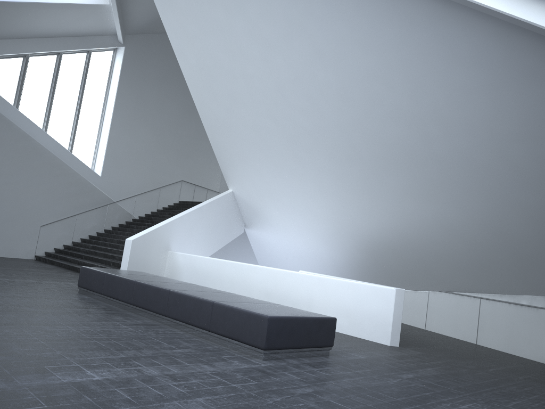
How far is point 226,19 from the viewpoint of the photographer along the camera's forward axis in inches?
450

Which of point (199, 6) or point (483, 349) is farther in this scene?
point (199, 6)

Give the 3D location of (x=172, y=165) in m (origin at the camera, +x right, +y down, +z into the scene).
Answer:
(-5.10, -1.99, 23.99)

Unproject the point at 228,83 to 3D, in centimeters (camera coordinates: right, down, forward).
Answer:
(-126, -342, 1339)

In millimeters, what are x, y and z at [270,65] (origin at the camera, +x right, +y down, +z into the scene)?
(-45, -3347, 11394)

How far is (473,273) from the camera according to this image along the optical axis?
11067 mm

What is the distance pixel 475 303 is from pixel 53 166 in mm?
15433

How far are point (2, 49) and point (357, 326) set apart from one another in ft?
49.2

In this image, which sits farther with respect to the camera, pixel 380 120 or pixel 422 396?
pixel 380 120

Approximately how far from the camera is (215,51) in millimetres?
12722

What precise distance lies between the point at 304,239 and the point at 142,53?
1195 cm

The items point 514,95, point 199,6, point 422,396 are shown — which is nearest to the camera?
point 422,396

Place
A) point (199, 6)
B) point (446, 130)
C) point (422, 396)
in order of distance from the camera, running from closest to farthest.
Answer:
1. point (422, 396)
2. point (446, 130)
3. point (199, 6)

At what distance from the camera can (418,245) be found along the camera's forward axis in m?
11.9

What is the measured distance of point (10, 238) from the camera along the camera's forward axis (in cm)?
1688

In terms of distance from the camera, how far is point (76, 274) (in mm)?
14187

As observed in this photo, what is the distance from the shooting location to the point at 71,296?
9.39 m

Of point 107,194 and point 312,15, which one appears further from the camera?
point 107,194

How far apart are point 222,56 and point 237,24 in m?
1.53

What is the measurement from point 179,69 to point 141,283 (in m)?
17.8

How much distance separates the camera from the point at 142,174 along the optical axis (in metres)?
22.3

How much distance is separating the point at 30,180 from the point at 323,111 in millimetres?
12008

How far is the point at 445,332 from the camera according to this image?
481 inches
